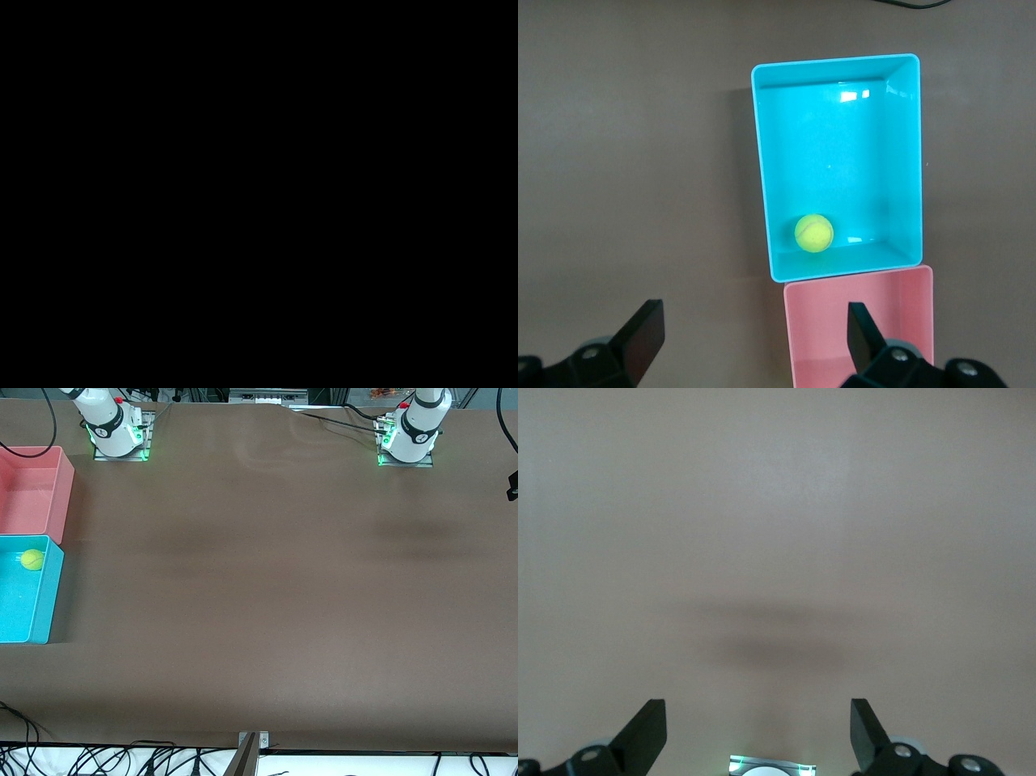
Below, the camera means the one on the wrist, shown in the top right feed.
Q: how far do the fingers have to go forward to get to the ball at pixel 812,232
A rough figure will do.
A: Estimated 34 cm.
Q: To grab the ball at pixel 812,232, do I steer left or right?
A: Right!
